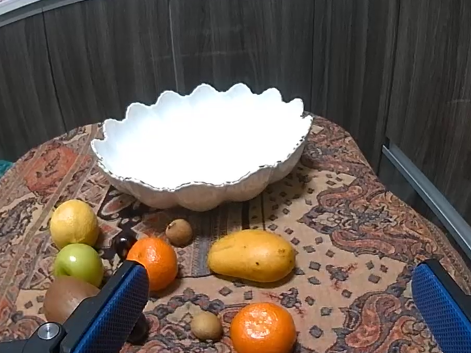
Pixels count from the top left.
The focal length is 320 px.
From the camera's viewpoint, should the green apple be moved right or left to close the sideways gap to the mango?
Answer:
right
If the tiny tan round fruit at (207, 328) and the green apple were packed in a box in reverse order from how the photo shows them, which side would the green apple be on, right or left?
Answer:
right
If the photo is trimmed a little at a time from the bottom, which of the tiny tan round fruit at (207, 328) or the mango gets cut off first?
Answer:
the tiny tan round fruit
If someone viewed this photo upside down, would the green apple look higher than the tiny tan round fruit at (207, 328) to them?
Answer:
no
